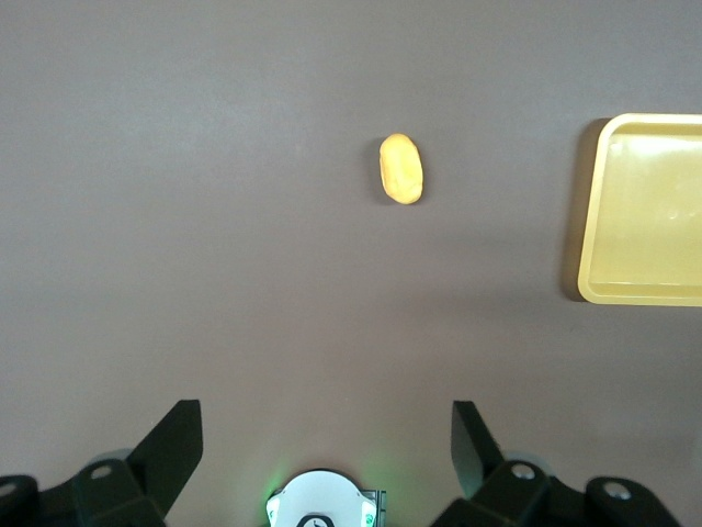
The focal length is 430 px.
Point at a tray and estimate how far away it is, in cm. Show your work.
Pixel: (642, 244)
Opposite edges: (640, 114), (640, 304)
Size in the image = 304 - 114 = 190 px
Real size: about 26.0 cm
Distance = focal length * real size / size in the image = 430 * 26.0 / 190 = 58.8 cm
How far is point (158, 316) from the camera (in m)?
0.66
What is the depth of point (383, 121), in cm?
58.1
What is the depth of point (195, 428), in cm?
14.6
